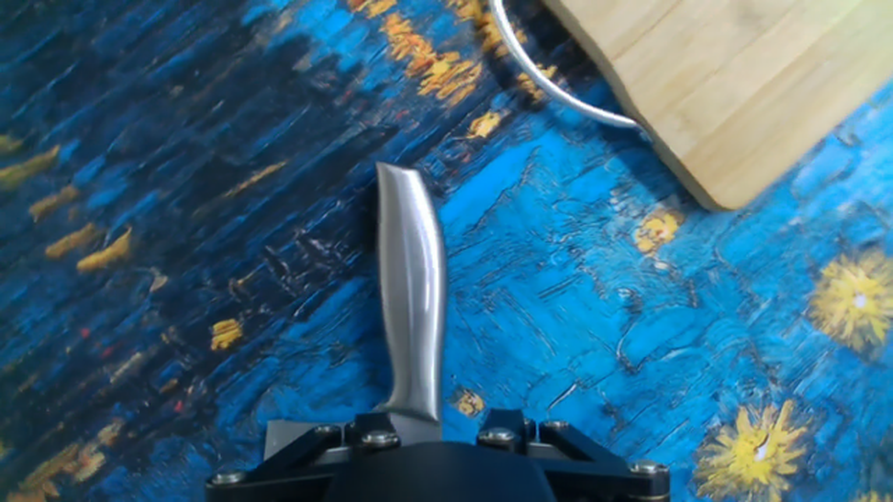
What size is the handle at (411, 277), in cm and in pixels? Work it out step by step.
Actual size ≈ 11.1 cm
Opposite edges: (411, 169), (411, 414)
Size in pixels = 414 − 169 = 245 px
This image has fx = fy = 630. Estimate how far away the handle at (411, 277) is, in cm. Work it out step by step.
Depth = focal length × actual size ÷ size in pixels = 630 × 11.1 ÷ 245 = 28.5 cm
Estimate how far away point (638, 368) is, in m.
0.308
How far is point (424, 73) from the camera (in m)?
0.303
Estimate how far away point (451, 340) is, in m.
0.302
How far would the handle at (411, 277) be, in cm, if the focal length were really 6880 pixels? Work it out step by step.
Depth = focal length × actual size ÷ size in pixels = 6880 × 11.1 ÷ 245 = 311.7 cm
